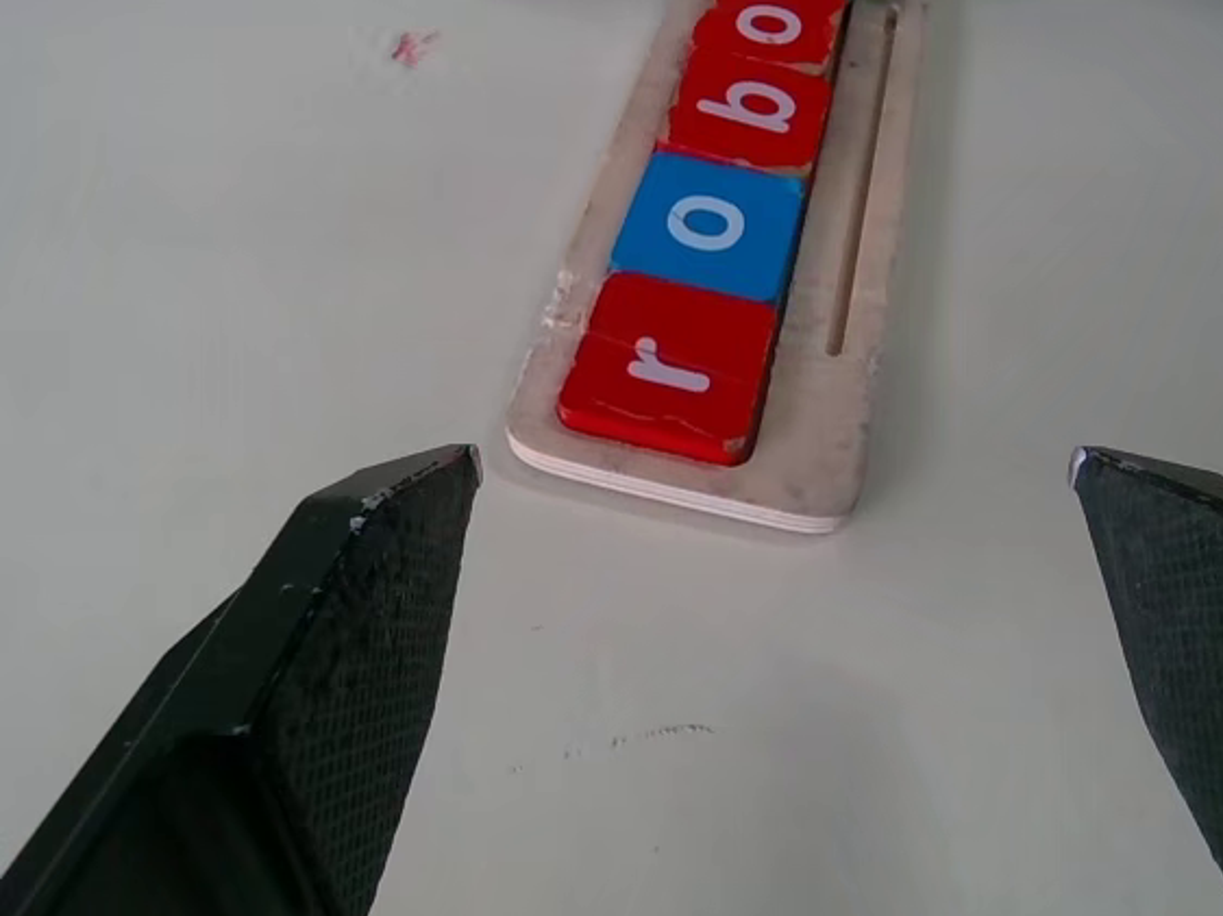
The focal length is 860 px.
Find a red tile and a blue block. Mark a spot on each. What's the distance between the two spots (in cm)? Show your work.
Red tile: at (669, 364), depth ≈ 14.1 cm
Blue block: at (708, 225), depth ≈ 15.5 cm
Difference across the image ≈ 2.7 cm
Depth difference = 15.5 - 14.1 = 1.4 cm
Total distance = √(difference across the image² + depth difference²) = √(2.7² + 1.4²) = 3.0 cm
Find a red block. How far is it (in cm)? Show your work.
Position in the image: (767, 18)
Edge pixels: (713, 5), (838, 34)
Size in the image = √((838 - 713)² + (34 - 5)²) = 128 px
Physical size ≈ 2.8 cm
Distance from the camera = focal length · physical size / size in the image = 860 · 2.8 / 128 = 18.8 cm
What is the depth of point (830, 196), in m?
0.167
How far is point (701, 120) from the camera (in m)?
0.168
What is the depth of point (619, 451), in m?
0.137
